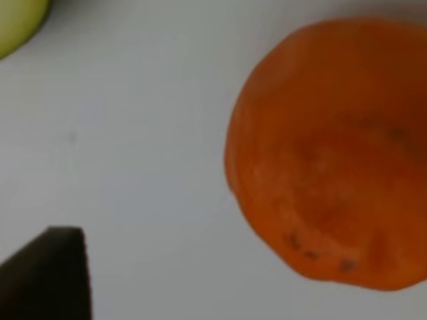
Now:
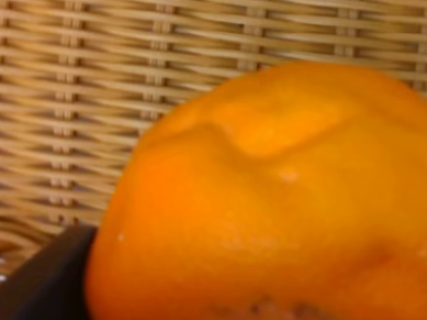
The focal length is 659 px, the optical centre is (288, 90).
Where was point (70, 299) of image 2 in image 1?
moved
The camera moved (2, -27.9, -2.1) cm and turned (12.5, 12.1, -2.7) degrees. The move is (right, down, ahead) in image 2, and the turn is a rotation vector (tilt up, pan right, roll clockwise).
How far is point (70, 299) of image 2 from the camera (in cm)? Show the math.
Same point in image 1: it moved, so can't triangulate
Estimated depth ≈ 10.7 cm
